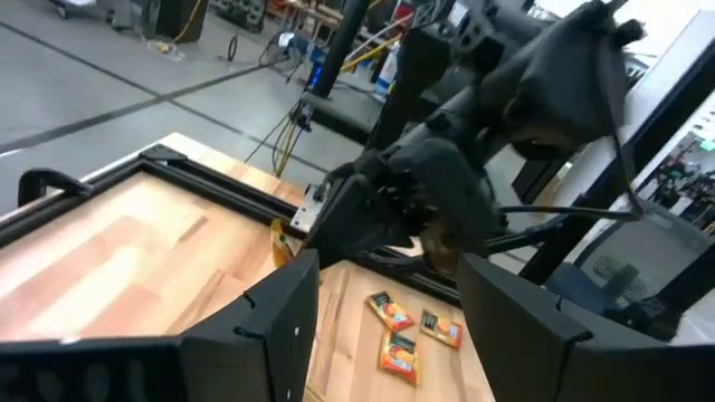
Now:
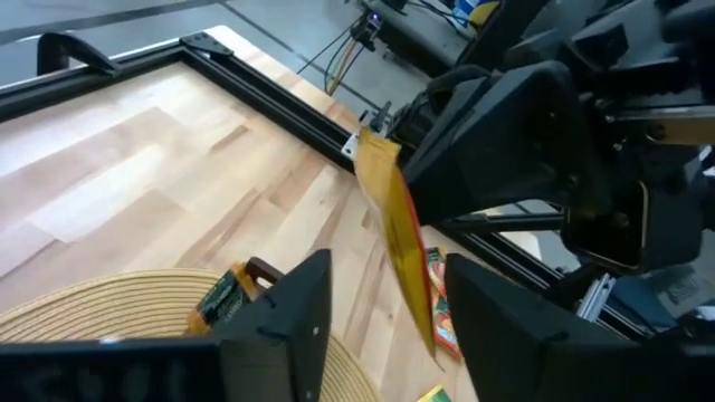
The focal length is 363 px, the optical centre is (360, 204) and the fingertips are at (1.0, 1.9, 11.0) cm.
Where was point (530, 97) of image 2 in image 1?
[356, 193]
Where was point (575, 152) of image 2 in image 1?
[385, 217]
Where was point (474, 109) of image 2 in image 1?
[334, 200]
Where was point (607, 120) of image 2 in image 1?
[394, 199]
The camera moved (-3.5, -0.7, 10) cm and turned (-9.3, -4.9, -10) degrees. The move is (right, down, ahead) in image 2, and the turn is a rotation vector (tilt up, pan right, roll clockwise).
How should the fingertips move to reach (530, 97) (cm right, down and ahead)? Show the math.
Same point in image 1: (356, 193)
Lens distortion: small
With the camera's turn undone = (356, 193) rotated by (9.3, 4.9, 10) degrees = (394, 136)
Parallax in x = 394 − 530 = -136 px
Pixels from centre = 394 − 360 = 34 px
Depth = (focal length × move right − pixels from centre × move ahead) ÷ parallax = (363 × (-3.5) − 34 × 10) ÷ (-136) = (-1270.5 − 340) ÷ (-136) = -1610.5 ÷ (-136) = 11.8 cm
Right of the camera = (x − centre x) × depth ÷ focal length = (530 − 360) × 11.8 ÷ 363 = 5.5 cm
Down from the camera = (y − centre y) × depth ÷ focal length = (97 − 204) × 11.8 ÷ 363 = -3.5 cm
Offset = (right, down, depth) − fingertips = (5.5, -3.5, 11.8) − (1.0, 1.9, 11.0) = (4.5, -5.4, 0.8) cm
Between the fingers? no
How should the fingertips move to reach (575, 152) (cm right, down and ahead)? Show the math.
Same point in image 1: (385, 217)
Lens distortion: small
With the camera's turn undone = (385, 217) rotated by (9.3, 4.9, 10) degrees = (419, 165)
Parallax in x = 419 − 575 = -156 px
Pixels from centre = 419 − 360 = 59 px
Depth = (focal length × move right − pixels from centre × move ahead) ÷ parallax = (363 × (-3.5) − 59 × 10) ÷ (-156) = (-1270.5 − 590) ÷ (-156) = -1860.5 ÷ (-156) = 11.9 cm
Right of the camera = (x − centre x) × depth ÷ focal length = (575 − 360) × 11.9 ÷ 363 = 7.0 cm
Down from the camera = (y − centre y) × depth ÷ focal length = (152 − 204) × 11.9 ÷ 363 = -1.7 cm
Offset = (right, down, depth) − fingertips = (7.0, -1.7, 11.9) − (1.0, 1.9, 11.0) = (6.0, -3.6, 0.9) cm
Between the fingers? no
